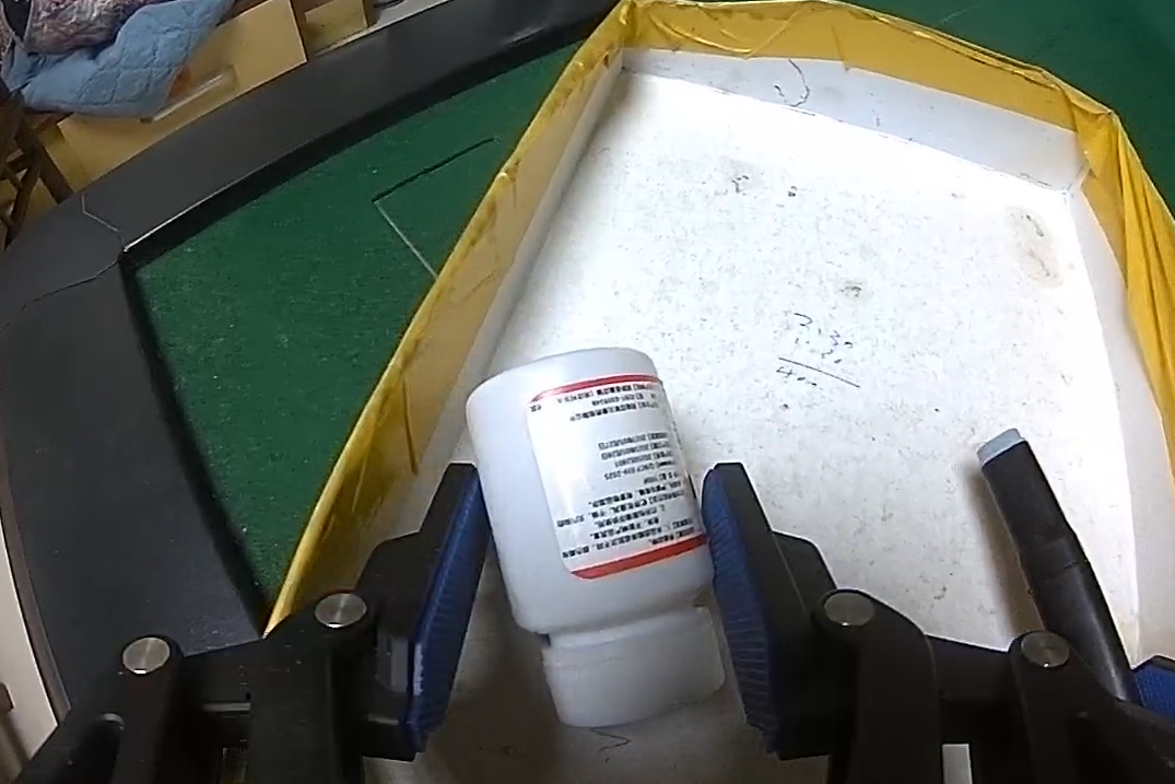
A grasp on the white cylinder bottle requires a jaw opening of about 1.3 inches.
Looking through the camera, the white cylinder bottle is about 3.9 inches away.
